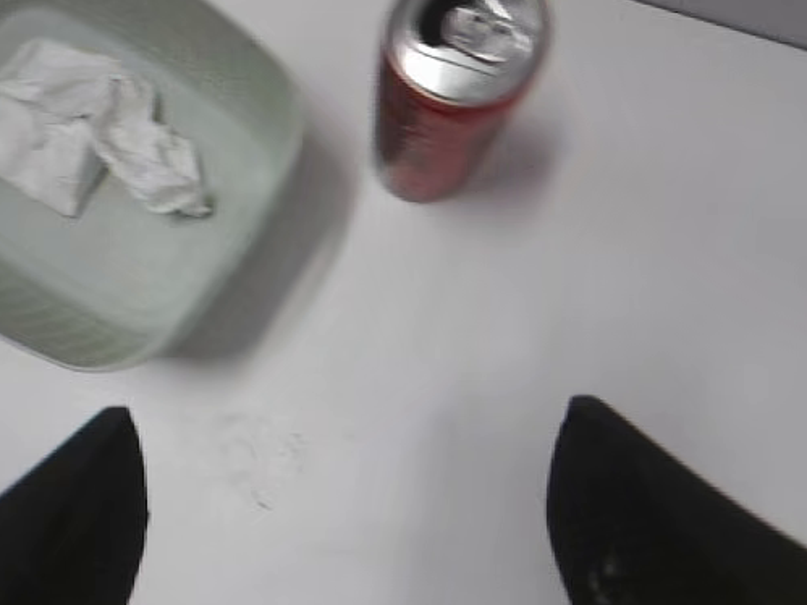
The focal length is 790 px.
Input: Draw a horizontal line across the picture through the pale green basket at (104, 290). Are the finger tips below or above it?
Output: Below.
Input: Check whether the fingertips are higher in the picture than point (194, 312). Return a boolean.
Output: False.
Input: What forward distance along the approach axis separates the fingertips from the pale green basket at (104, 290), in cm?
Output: 26 cm.
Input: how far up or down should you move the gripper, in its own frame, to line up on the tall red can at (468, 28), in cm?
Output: 5 cm up.
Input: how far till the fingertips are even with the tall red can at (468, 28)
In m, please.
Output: 0.17 m.
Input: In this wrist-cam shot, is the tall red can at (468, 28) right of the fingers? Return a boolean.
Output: True
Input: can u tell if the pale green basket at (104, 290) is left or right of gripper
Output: Left.
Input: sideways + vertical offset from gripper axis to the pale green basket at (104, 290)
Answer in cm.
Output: 12 cm left / 8 cm down.
